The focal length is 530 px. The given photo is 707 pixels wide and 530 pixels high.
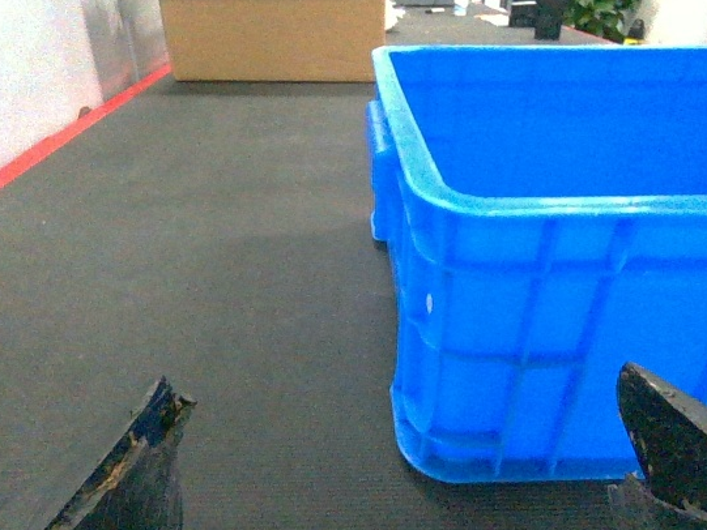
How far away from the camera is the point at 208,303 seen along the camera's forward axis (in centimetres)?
42.2

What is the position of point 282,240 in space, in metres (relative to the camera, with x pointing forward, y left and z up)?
(0.514, 0.068, 0.023)

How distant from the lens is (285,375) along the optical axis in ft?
1.162

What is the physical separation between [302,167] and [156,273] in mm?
287

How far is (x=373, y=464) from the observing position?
0.967 feet

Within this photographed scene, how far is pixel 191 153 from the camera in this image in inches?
29.39

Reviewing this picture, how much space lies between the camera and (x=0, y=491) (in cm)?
28.0

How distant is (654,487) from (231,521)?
0.230 meters

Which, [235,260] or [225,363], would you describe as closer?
[225,363]

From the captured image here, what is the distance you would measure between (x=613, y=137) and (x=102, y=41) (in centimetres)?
95.3

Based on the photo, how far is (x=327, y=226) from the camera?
0.540 metres

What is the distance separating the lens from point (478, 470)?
0.276 m

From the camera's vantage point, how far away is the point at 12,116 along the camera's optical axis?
2.449 ft

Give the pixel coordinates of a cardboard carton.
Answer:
(272, 11)

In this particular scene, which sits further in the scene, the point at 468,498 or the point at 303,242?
the point at 303,242

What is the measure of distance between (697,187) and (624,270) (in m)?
0.405

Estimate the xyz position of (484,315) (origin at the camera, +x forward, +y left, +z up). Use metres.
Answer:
(0.222, -0.055, -0.021)

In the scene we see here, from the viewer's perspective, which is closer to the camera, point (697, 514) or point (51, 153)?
point (697, 514)
